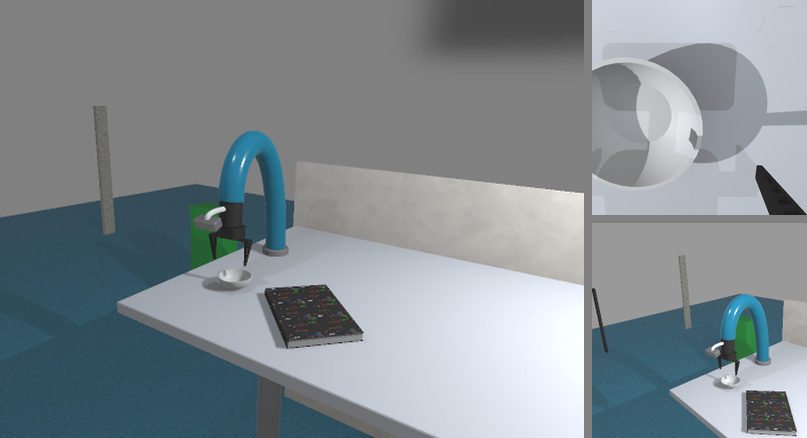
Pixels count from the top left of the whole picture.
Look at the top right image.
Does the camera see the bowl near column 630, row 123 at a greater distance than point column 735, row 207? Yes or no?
No
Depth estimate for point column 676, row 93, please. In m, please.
Roughly 0.168 m from the viewpoint.
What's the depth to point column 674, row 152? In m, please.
Close to 0.179 m.
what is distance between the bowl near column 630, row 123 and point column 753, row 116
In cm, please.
Roughly 9.4 cm in a straight line.
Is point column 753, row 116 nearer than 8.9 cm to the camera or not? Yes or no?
No
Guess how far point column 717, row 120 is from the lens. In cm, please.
Looks like 18.9 cm.
